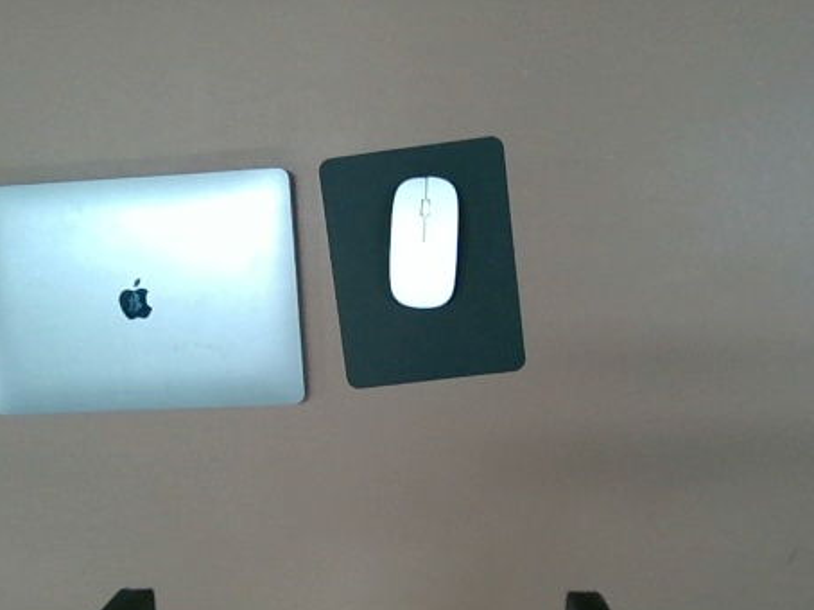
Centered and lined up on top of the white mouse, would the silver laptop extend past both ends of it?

Yes.

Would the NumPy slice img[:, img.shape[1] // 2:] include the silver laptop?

No.

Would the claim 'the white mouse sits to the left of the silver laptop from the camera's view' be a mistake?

Yes.

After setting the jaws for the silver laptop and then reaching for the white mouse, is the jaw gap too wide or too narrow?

Too wide.

